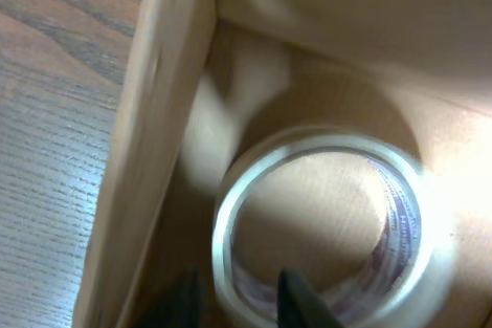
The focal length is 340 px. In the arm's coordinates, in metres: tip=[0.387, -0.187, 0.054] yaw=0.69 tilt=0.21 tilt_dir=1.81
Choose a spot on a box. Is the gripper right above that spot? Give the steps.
Box: at (418, 59)
Going straight down, the gripper lands at: (223, 222)
Offset right in the picture ≈ 0.083 m
Offset up in the picture ≈ 0.063 m
Picture right, in the arm's axes = (cos(yaw), sin(yaw)) = (cos(0.69), sin(0.69)) = (0.771, 0.637)
Picture up, in the arm's axes = (-sin(yaw), cos(yaw)) = (-0.637, 0.771)
Move = offset right × picture right + offset up × picture up = 0.083 × (0.771, 0.637) + 0.063 × (-0.637, 0.771) = (0.024, 0.101) m
Goal = tip + move = (0.387, -0.187) + (0.024, 0.101) = (0.411, -0.086) m
Length of the move = √(0.024² + 0.101²) = 0.104 m
Lined up (within 0.02 m)? 0.104 ≥ 0.02, so no
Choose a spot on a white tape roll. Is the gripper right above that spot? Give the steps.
White tape roll: at (385, 301)
Going straight down, the gripper lands at: (223, 222)
Offset right in the picture ≈ 0.073 m
Offset up in the picture ≈ -0.041 m
Picture right, in the arm's axes = (cos(yaw), sin(yaw)) = (cos(0.69), sin(0.69)) = (0.771, 0.637)
Picture up, in the arm's axes = (-sin(yaw), cos(yaw)) = (-0.637, 0.771)
Move = offset right × picture right + offset up × picture up = 0.073 × (0.771, 0.637) + (-0.041) × (-0.637, 0.771) = (0.082, 0.015) m
Goal = tip + move = (0.387, -0.187) + (0.082, 0.015) = (0.469, -0.172) m
Length of the move = √(0.082² + 0.015²) = 0.083 m
Lined up (within 0.02 m)? 0.083 ≥ 0.02, so no
